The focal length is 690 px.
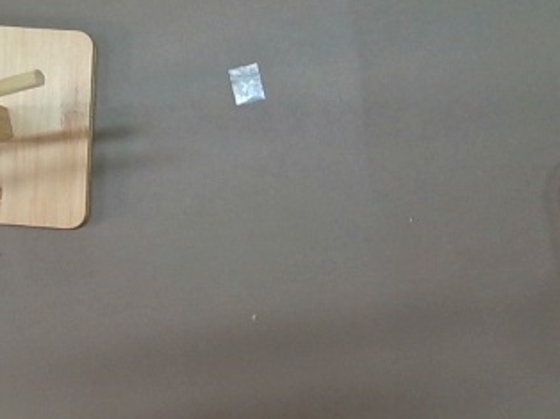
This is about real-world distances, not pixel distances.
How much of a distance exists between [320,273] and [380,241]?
57 mm

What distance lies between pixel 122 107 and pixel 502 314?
1.186 feet

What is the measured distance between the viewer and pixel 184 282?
1.895 ft

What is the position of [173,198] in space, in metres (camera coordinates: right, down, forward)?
(-0.089, -0.008, 0.576)

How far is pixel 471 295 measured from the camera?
0.58 m

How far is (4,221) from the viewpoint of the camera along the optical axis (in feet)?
1.86

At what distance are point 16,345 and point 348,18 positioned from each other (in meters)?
0.39

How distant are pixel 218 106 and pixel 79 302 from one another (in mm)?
202

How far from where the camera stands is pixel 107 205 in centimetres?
57.5

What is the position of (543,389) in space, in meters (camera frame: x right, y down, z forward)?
(0.224, 0.154, 0.588)

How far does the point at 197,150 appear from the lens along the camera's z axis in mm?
576

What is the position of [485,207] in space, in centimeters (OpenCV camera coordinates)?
(17.0, 0.0, 58.4)

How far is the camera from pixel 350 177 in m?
0.58

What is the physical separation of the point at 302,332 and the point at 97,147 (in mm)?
231

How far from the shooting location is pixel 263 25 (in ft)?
1.89

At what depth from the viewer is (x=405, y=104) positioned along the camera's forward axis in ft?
1.90

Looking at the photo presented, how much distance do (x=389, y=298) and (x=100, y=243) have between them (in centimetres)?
24.7

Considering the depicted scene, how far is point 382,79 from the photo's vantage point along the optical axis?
579 millimetres
